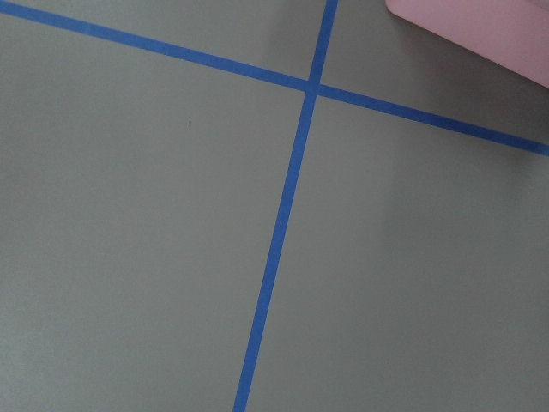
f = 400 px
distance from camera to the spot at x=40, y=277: 31.2 centimeters
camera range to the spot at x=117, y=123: 32.0 centimeters
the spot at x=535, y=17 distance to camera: 27.2 centimeters
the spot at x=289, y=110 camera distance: 33.3 centimeters
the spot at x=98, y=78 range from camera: 31.9 centimeters
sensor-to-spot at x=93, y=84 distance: 31.9 centimeters
